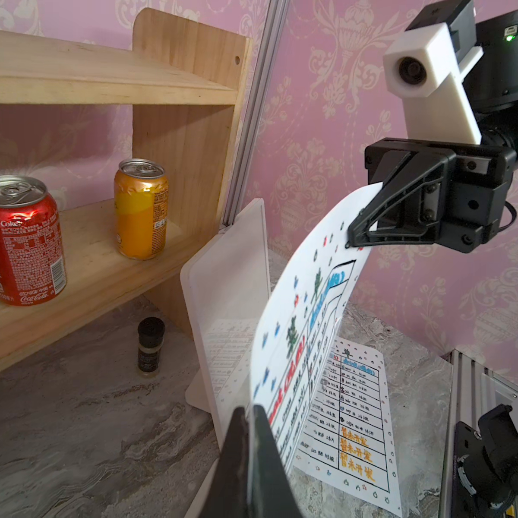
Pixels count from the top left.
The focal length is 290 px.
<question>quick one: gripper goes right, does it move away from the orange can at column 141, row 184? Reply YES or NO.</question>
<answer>YES</answer>
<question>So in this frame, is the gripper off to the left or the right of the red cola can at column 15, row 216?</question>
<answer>right</answer>
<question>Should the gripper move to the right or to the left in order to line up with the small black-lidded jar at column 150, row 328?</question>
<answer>left</answer>
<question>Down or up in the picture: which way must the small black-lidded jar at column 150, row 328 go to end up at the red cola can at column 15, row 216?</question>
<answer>up</answer>
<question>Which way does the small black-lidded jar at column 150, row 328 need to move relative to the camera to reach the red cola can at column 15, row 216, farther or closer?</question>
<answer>closer</answer>
